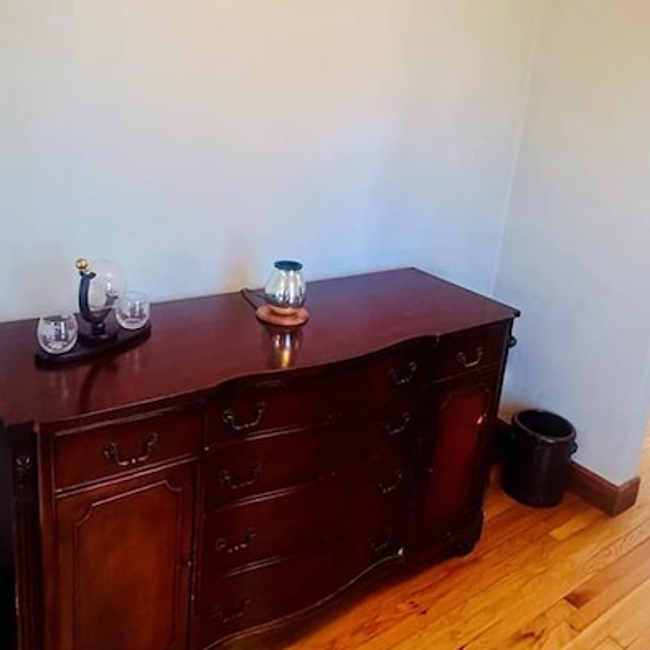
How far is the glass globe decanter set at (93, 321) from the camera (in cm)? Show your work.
Opposite edges: (36, 323), (151, 322)
True size ≈ 27.3 cm
Apparent size = √((151 − 36)² + (323 − 322)²) = 115 px
Focal length ≈ 610 px
Distance = focal length × true size / apparent size = 610 × 27.3 / 115 = 144.8 cm
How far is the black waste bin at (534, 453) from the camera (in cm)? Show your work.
Opposite edges: (540, 409), (540, 509)
True size ≈ 39.4 cm
Apparent size = 509 − 409 = 100 px
Distance = focal length × true size / apparent size = 610 × 39.4 / 100 = 240.3 cm
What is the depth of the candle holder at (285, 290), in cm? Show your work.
Opposite edges: (282, 260), (282, 329)
True size ≈ 19.2 cm
Apparent size = 329 − 260 = 69 px
Distance = focal length × true size / apparent size = 610 × 19.2 / 69 = 169.7 cm
